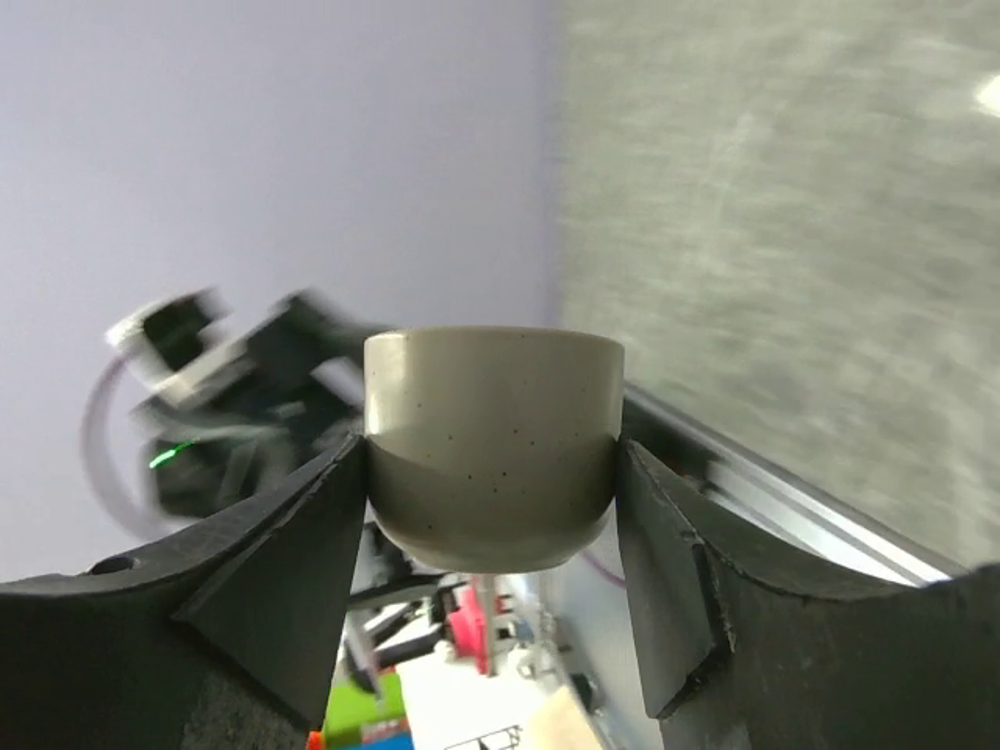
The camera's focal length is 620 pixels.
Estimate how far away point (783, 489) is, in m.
0.487
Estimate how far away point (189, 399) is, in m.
0.374
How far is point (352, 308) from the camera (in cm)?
81.2
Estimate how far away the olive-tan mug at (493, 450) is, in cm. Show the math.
Actual size ≈ 5.4 cm
Edges: (493, 327), (493, 574)
Size in pixels = 574 - 327 = 247 px
Depth = focal length × actual size / size in pixels = 620 × 5.4 / 247 = 13.6 cm
